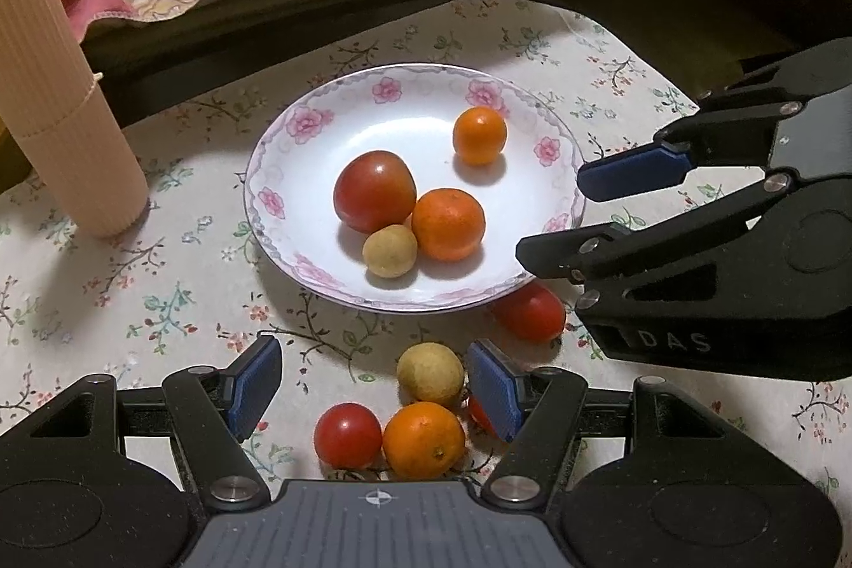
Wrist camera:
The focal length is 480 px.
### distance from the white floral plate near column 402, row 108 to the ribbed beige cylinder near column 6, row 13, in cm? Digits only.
24

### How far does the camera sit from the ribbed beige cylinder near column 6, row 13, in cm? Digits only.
15

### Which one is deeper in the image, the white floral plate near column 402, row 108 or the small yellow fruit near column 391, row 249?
white floral plate

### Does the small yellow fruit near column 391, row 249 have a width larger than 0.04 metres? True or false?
False

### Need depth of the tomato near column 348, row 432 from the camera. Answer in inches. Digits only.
7

